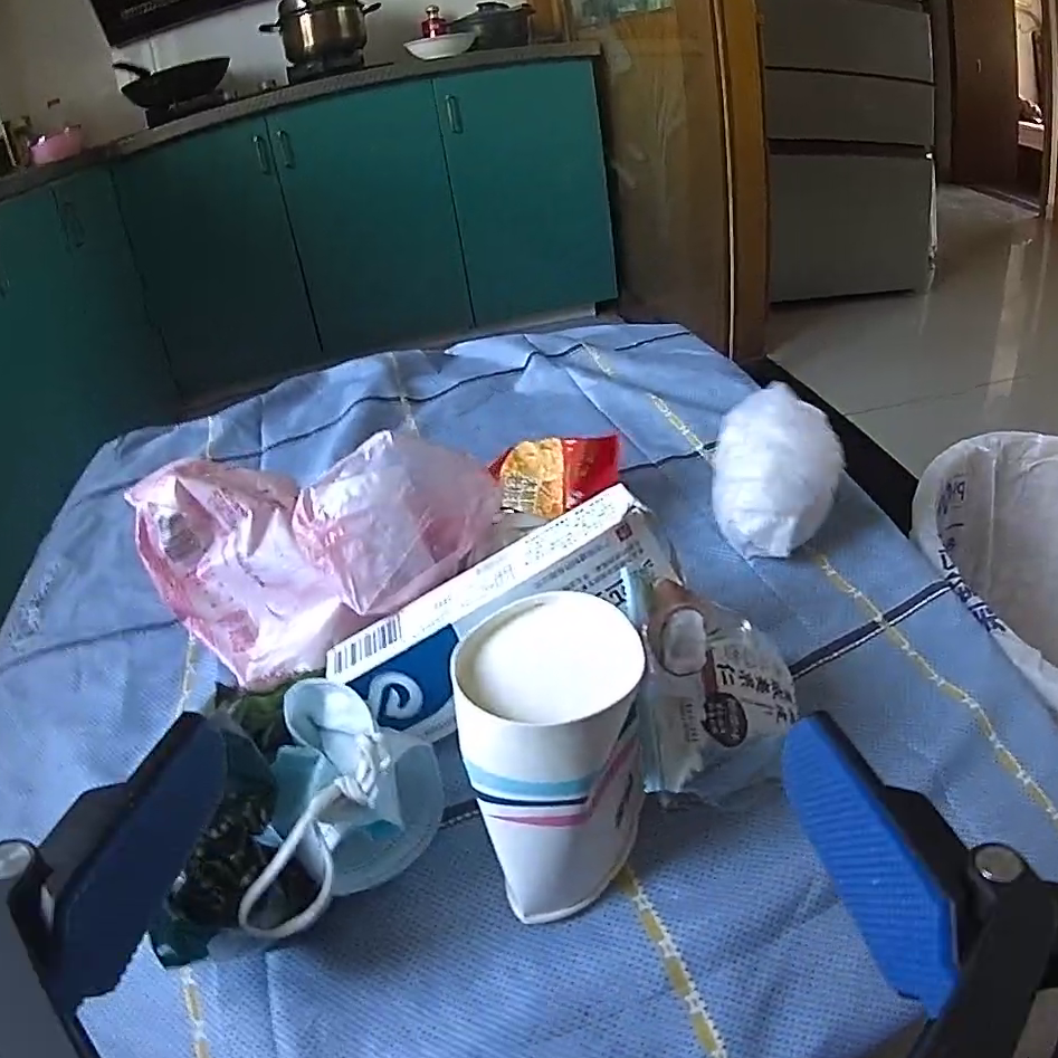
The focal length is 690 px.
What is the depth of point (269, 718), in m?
0.229
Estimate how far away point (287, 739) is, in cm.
22.6
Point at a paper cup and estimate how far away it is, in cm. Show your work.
Position in the image: (550, 673)
Opposite edges: (466, 767), (639, 745)
Size in the image = sqrt((639 - 466)**2 + (767 - 745)**2) = 174 px
Physical size ~ 4.8 cm
Depth = focal length * physical size / size in the image = 690 * 4.8 / 174 = 19.0 cm
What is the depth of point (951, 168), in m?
3.447
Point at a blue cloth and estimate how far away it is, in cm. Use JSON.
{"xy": [717, 980], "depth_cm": 17.1}
